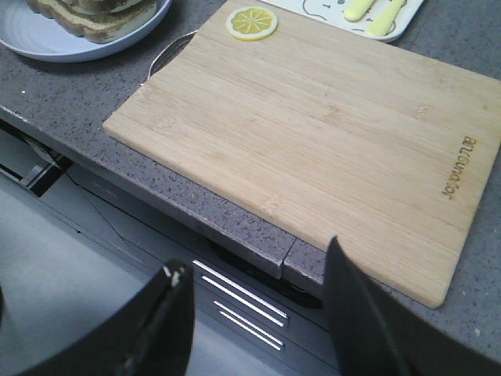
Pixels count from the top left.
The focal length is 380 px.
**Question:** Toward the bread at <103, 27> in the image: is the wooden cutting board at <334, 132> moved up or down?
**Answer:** Up

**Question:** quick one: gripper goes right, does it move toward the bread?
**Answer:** Nope

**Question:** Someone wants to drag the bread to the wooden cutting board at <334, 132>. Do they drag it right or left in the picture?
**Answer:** Right

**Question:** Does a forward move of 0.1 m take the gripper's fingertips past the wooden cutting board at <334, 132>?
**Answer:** Nope

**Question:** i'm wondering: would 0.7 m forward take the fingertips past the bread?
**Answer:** Yep

